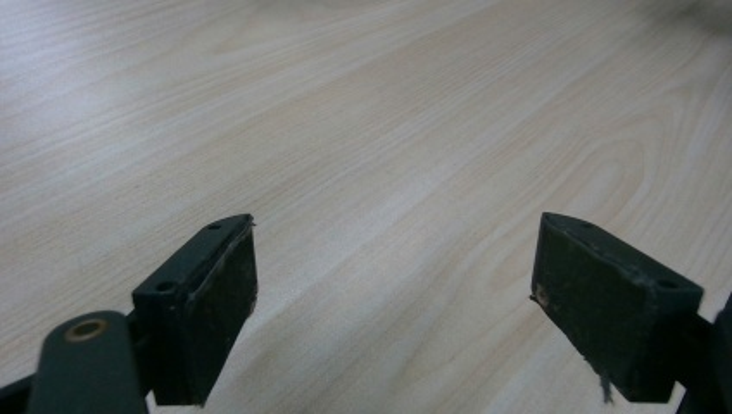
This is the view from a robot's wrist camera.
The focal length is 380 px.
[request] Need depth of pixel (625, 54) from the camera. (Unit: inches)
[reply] Approximately 9.7 in.
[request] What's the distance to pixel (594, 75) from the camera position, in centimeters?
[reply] Approximately 22.7 cm.
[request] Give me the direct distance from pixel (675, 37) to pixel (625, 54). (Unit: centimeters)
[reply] Approximately 5.9 cm.
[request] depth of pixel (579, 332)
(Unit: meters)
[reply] Approximately 0.081 m.
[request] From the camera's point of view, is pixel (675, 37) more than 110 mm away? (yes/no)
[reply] Yes.
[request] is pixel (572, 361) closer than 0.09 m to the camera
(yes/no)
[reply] No.
